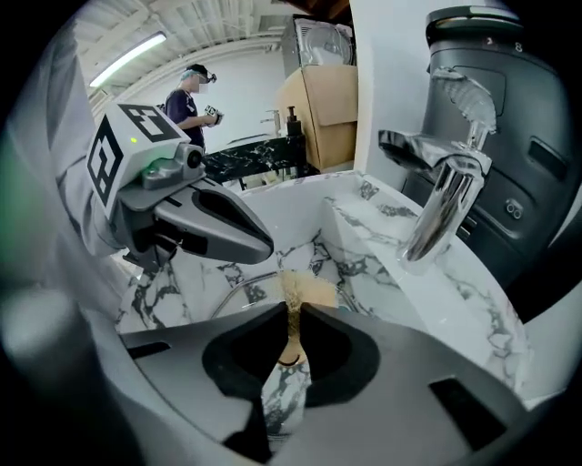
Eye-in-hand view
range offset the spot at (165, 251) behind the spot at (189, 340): 6.7 cm.
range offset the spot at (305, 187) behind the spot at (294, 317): 15.6 cm.
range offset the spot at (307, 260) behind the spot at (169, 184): 24.0 cm.
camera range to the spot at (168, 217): 7.7 cm.
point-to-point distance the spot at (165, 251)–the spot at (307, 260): 27.8 cm.
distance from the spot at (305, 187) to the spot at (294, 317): 22.6 cm.
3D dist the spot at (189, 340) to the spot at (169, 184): 11.8 cm.
